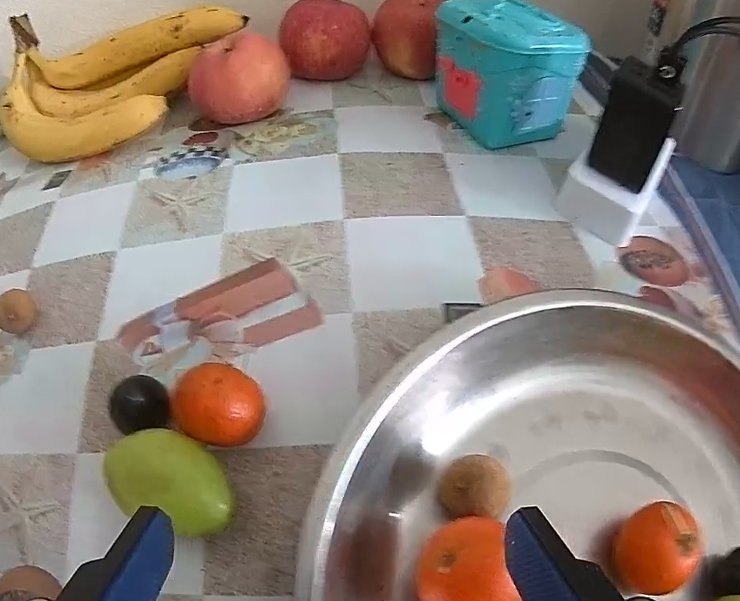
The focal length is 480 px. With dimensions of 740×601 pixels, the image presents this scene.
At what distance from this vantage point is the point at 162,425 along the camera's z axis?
0.182m

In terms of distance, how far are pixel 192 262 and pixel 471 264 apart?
0.146 metres

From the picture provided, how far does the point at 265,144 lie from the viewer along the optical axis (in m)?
0.304

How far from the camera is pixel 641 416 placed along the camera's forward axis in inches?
7.48

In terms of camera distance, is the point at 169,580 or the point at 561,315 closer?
the point at 169,580

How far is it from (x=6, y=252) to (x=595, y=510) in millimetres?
377

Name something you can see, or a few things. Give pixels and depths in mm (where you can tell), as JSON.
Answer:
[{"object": "steel bowl", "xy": [572, 332], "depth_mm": 192}, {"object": "dark plum", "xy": [138, 402], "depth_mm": 174}, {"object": "teal box", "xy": [506, 69], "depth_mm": 250}, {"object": "steel kettle", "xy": [728, 4]}, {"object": "green mango", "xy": [168, 482], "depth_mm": 145}, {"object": "small brown fruit", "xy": [474, 484], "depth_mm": 156}]

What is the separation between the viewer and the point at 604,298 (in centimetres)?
18.9

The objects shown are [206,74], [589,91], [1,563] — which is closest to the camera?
[1,563]

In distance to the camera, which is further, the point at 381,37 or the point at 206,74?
the point at 381,37

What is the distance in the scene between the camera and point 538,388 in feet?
0.644

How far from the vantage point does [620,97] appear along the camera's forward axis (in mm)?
205

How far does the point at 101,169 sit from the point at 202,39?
0.431 feet

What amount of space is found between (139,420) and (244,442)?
0.047 meters

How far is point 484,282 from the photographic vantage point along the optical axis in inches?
9.18

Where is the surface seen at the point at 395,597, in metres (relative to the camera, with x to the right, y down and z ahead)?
(0.011, 0.106, 0.148)

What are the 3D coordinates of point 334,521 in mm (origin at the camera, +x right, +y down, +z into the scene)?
(-11, 70, 140)

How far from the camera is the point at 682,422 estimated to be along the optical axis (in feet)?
0.609
